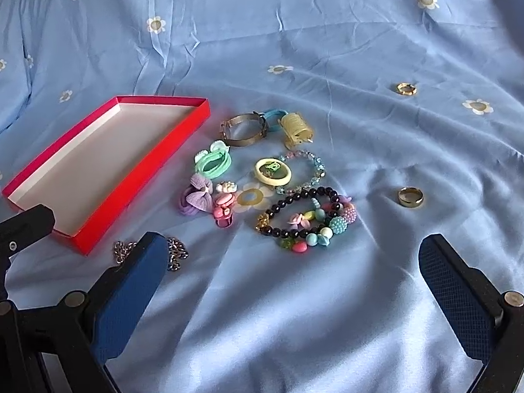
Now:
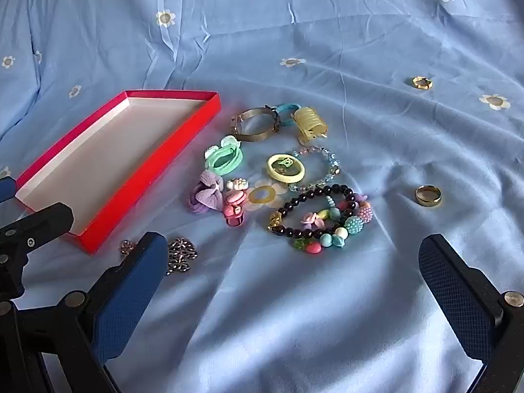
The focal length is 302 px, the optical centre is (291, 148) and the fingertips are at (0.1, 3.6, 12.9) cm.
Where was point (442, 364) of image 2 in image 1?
[425, 357]
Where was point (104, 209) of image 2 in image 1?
[97, 212]
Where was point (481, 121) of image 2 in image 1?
[463, 125]
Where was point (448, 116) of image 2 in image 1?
[431, 120]
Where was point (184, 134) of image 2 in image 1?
[174, 139]
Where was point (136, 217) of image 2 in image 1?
[127, 219]
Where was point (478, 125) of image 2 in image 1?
[460, 129]
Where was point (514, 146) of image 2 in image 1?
[496, 149]
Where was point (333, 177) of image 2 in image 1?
[319, 180]
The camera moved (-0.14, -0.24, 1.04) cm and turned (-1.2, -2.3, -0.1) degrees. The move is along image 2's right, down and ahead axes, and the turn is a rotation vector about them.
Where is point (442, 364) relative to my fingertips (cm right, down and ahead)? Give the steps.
Same point in image 1: (425, 357)
Lens distortion: too large to triangulate
Depth ≈ 11.9 cm
Right of the camera ≈ 8.4 cm
Down from the camera ≈ 12.0 cm
Offset = (right, down, depth) − fingertips = (8.4, 12.0, 11.9) − (0.1, 3.6, 12.9) = (8.3, 8.4, -1.0) cm
Between the fingers? no
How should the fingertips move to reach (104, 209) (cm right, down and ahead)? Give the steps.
Same point in image 1: (97, 212)
Lens distortion: too large to triangulate
Depth ≈ 24.0 cm
Right of the camera ≈ -17.5 cm
Down from the camera ≈ 5.8 cm
Offset = (right, down, depth) − fingertips = (-17.5, 5.8, 24.0) − (0.1, 3.6, 12.9) = (-17.6, 2.2, 11.1) cm
Between the fingers? no
